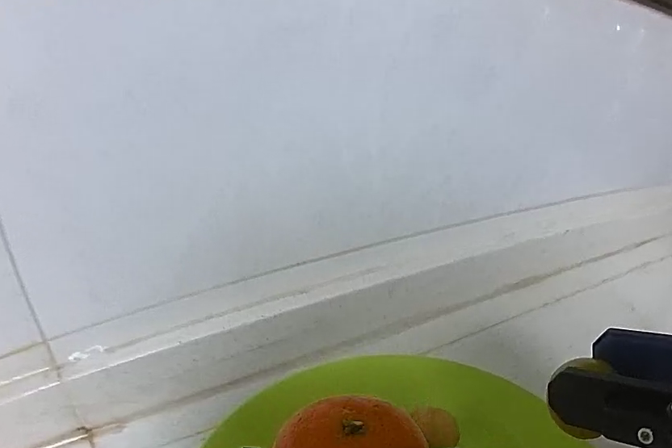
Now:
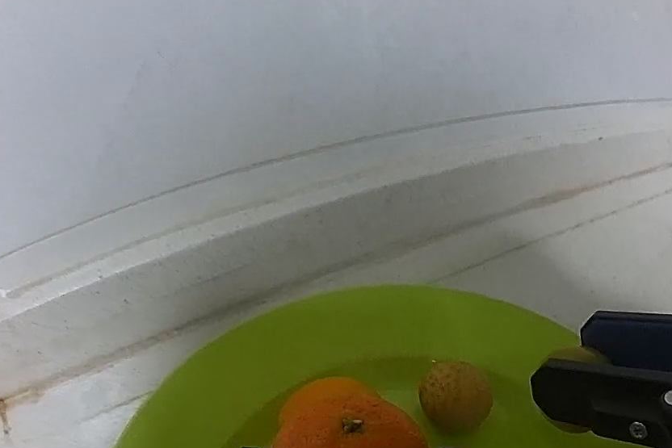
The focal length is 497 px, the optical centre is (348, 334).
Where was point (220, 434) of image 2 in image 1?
out of view
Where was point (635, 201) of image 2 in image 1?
[600, 281]
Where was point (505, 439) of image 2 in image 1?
out of view
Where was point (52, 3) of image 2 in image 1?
[156, 144]
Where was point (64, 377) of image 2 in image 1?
[141, 415]
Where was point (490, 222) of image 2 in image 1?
[473, 305]
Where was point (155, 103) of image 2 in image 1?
[225, 219]
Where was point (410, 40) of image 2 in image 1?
[408, 169]
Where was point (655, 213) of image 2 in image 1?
[617, 290]
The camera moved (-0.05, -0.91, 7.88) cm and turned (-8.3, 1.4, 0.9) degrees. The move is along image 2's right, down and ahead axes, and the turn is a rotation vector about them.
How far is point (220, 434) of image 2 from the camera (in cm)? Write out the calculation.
Match in image 1: out of view, so can't triangulate
Depth ≈ 17.2 cm
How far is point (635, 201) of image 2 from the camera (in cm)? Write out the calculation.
Match in image 1: (600, 281)
Lens distortion: too large to triangulate
Depth ≈ 32.0 cm
